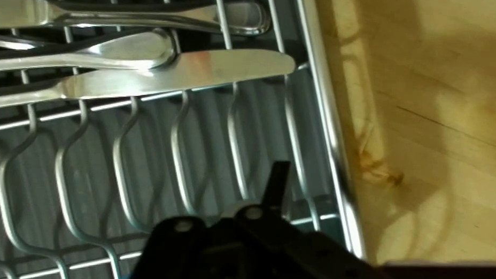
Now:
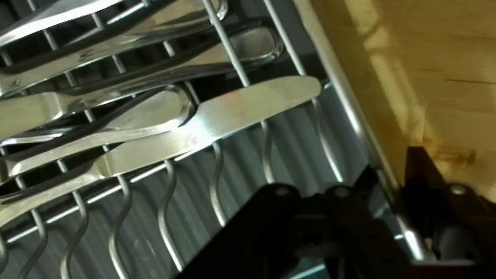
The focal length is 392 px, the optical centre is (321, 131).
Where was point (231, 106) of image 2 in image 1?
[208, 63]
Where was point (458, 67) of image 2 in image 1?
[409, 99]
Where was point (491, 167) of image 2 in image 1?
[414, 193]
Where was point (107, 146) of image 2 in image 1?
[77, 69]
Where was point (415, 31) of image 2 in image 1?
[382, 57]
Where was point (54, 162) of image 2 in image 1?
[18, 71]
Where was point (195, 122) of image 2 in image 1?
[171, 69]
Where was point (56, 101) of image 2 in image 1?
[46, 9]
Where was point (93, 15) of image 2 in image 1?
out of view
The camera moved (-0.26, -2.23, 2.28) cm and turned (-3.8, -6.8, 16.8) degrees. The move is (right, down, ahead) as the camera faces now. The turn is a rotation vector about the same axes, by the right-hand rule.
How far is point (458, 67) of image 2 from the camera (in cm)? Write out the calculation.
Match in image 1: (409, 99)
Lens distortion: small
Without the rotation = (409, 99) rotated by (3.8, 6.8, -16.8) degrees = (442, 39)
Shift in y = 39 − 67 = -28 px
Pixels from centre = 39 − 131 = -92 px
Depth = (focal length × move down − pixels from centre × move ahead) ÷ shift = (392 × (-2.23) − (-92) × 2.28) ÷ (-28) = (-874.16 − (-209.76)) ÷ (-28) = -664.4 ÷ (-28) = 23.7 cm
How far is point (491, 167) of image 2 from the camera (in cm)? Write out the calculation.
Match in image 1: (414, 193)
Lens distortion: small
Without the rotation = (414, 193) rotated by (3.8, 6.8, -16.8) degrees = (474, 131)
Shift in y = 131 − 167 = -36 px
Pixels from centre = 131 − 131 = 0 px
Depth = (focal length × move down − pixels from centre × move ahead) ÷ shift = (392 × (-2.23) − 0 × 2.28) ÷ (-36) = (-874.16 − 0) ÷ (-36) = -874.16 ÷ (-36) = 24.3 cm
